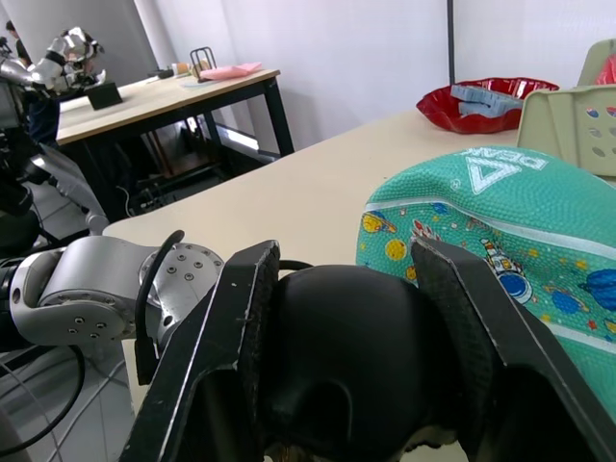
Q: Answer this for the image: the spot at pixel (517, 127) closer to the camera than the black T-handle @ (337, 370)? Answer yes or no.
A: No
